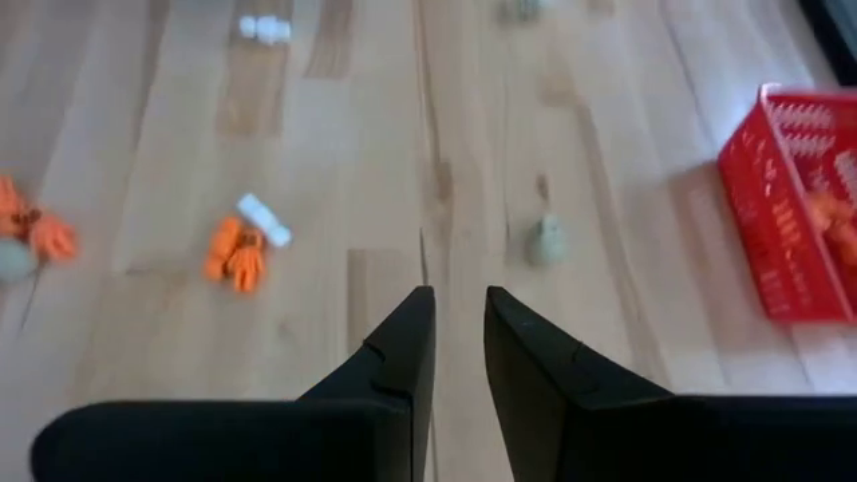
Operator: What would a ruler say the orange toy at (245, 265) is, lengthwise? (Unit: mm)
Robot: Approx. 32 millimeters.
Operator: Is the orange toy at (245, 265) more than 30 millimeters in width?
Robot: No.
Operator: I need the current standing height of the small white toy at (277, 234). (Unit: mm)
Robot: Approx. 15 millimeters.
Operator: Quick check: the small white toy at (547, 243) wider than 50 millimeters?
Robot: No.
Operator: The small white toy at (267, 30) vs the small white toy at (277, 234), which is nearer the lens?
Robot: The small white toy at (277, 234).
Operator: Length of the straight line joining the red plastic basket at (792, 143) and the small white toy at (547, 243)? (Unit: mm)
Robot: Approx. 207 millimeters.
